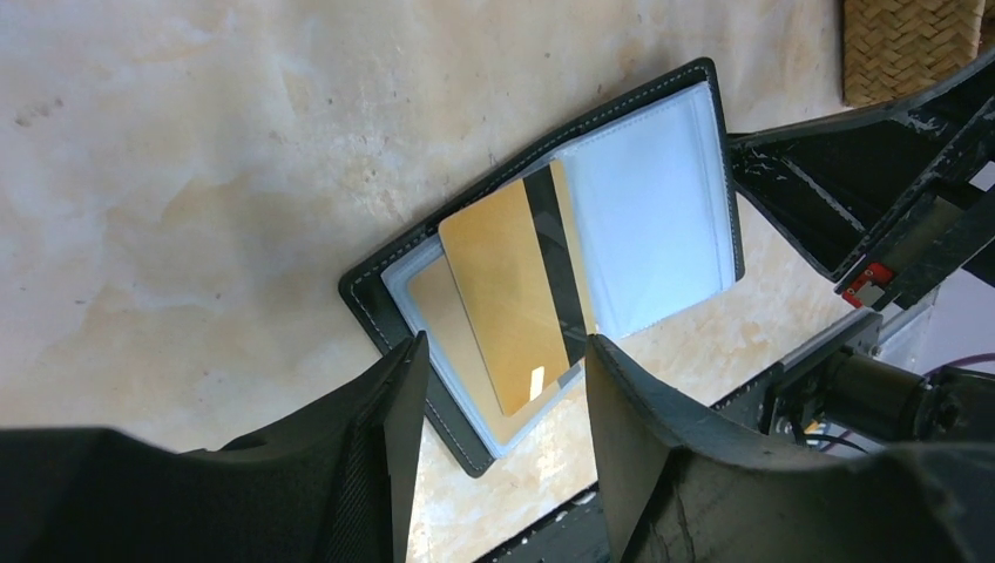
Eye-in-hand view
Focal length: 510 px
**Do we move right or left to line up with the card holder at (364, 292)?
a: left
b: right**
a

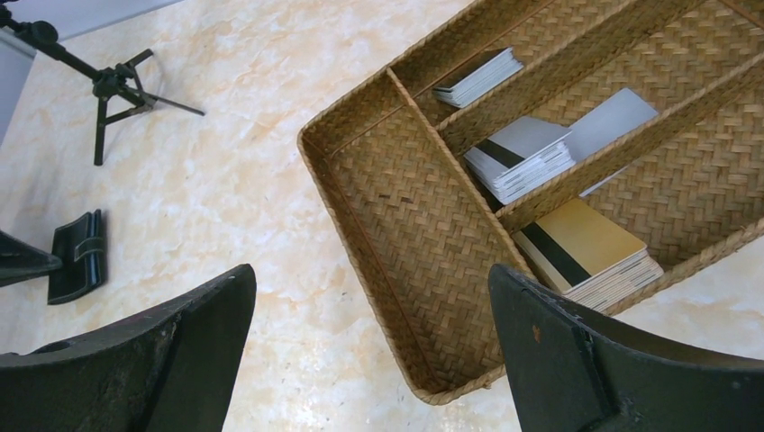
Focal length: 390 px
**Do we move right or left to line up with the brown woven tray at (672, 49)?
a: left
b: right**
b

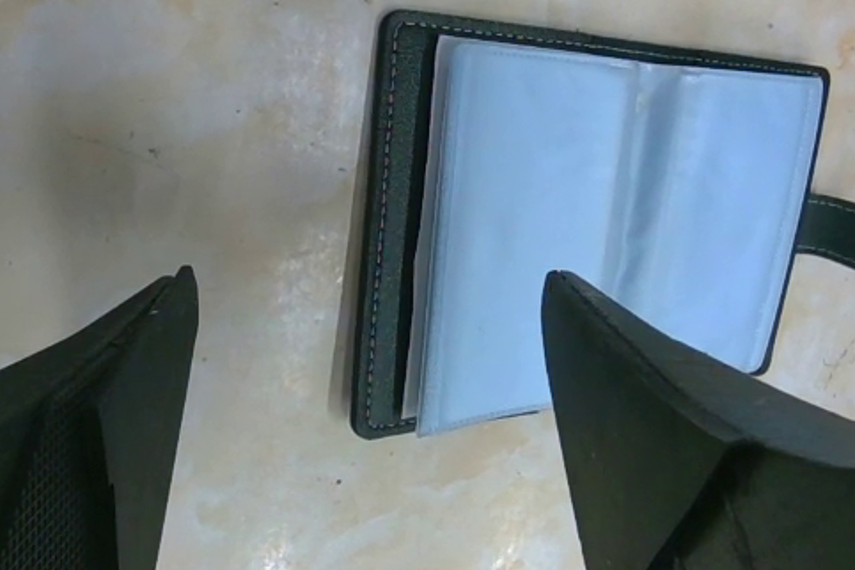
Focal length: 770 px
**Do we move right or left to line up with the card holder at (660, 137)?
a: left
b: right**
b

